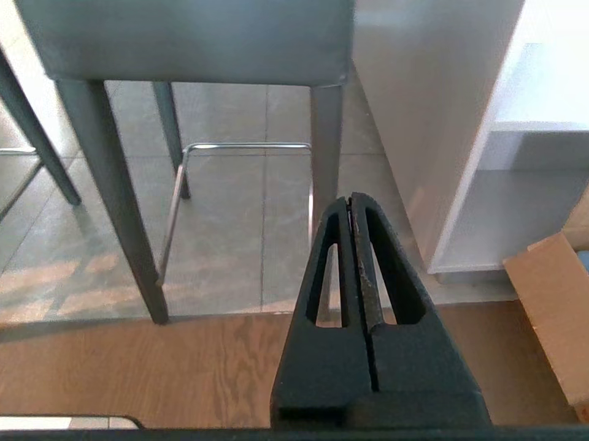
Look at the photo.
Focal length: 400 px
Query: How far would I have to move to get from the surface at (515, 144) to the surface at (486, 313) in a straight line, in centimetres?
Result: roughly 44.9 centimetres
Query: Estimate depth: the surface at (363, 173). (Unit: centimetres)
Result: 122.6 centimetres from the camera.
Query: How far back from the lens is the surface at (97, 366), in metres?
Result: That's 0.791 metres.
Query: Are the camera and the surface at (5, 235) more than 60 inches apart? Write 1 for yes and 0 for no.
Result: 0
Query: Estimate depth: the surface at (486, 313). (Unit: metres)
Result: The surface at (486, 313) sits about 0.847 metres away.
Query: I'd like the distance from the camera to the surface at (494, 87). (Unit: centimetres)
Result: Somewhere near 51.6 centimetres.
